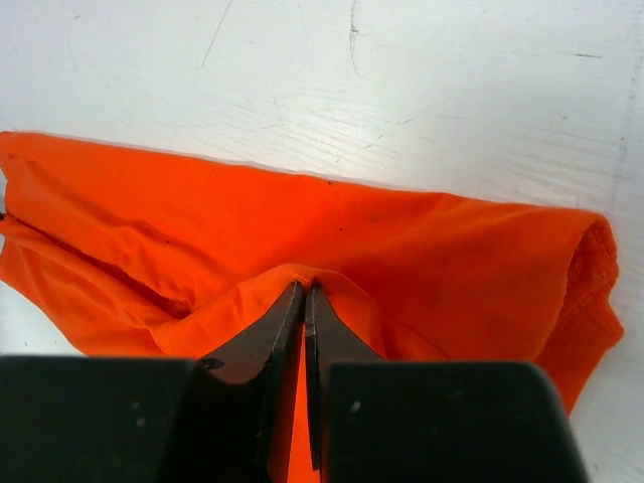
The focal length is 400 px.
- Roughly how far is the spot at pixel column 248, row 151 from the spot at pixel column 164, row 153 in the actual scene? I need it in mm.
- About 90 mm
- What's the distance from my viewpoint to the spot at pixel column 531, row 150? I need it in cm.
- About 15.3 cm
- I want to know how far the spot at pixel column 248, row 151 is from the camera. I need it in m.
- About 0.244 m
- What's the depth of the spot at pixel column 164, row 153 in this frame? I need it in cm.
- About 29.6 cm
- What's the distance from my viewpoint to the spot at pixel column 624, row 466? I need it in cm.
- About 14.3 cm
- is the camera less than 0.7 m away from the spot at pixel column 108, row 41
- Yes
